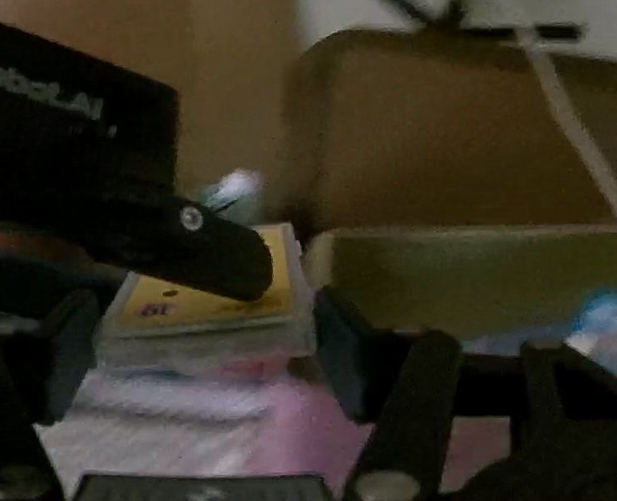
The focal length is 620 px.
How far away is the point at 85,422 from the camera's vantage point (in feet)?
1.043

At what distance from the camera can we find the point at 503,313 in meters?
0.510

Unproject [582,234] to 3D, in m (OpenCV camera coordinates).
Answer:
(0.233, -0.007, 0.492)

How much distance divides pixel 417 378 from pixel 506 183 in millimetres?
484

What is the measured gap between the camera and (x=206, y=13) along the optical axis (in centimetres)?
53.9

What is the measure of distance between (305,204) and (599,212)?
0.903 ft

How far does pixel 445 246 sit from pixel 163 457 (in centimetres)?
30.0

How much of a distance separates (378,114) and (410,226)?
10.3 cm

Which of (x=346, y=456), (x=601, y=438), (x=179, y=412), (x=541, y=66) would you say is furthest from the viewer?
(x=541, y=66)

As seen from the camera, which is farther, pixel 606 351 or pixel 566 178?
pixel 566 178

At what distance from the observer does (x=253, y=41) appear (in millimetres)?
545

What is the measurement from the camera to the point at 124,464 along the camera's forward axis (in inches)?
11.04

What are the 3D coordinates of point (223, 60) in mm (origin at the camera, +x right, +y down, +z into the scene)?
(-77, -173, 548)

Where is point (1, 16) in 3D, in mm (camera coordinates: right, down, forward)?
(-304, -230, 534)

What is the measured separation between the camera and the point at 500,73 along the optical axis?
52.6 centimetres

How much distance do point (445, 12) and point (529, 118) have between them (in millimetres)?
126

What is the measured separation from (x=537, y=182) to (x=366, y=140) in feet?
0.529

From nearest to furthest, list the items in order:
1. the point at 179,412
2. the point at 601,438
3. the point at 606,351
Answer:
the point at 601,438, the point at 606,351, the point at 179,412

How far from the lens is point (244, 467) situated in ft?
0.914

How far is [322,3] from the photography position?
54.8 centimetres

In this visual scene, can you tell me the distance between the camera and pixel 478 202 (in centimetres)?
54.1

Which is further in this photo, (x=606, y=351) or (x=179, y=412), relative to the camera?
(x=179, y=412)

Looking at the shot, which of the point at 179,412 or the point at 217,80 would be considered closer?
the point at 179,412
